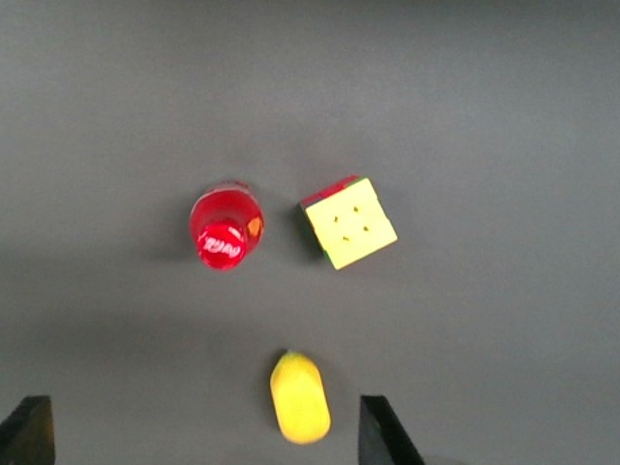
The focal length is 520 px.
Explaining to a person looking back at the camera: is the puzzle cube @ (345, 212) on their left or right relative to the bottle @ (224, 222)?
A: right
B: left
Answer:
B: left
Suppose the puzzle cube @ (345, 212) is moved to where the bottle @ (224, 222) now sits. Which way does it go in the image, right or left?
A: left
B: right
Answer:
A: left
